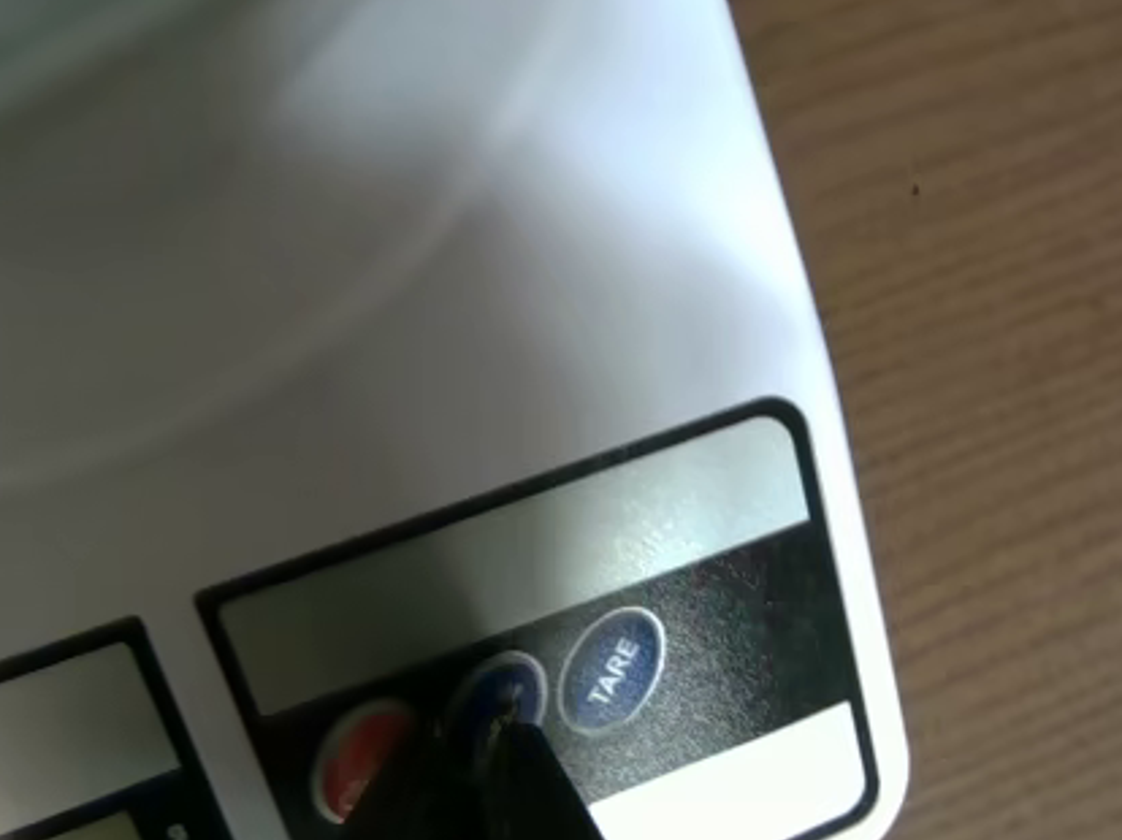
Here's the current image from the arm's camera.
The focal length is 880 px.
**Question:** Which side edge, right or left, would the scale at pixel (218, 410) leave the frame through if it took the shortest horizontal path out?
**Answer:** left

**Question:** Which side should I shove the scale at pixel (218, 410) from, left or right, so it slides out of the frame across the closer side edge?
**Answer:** right

